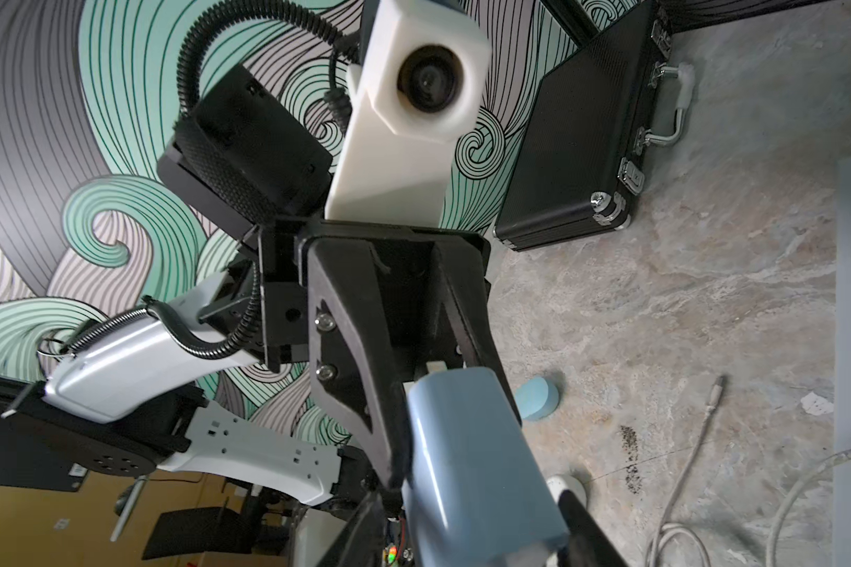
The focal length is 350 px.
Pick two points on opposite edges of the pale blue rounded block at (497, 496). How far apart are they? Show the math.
True span ~ 3.7 cm
Endpoints: (404, 510), (548, 489)
Span in pixels = sqrt((548 - 404)**2 + (510 - 489)**2) = 146 px
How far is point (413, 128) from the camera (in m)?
0.117
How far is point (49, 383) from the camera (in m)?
0.287
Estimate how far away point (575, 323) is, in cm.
44.3
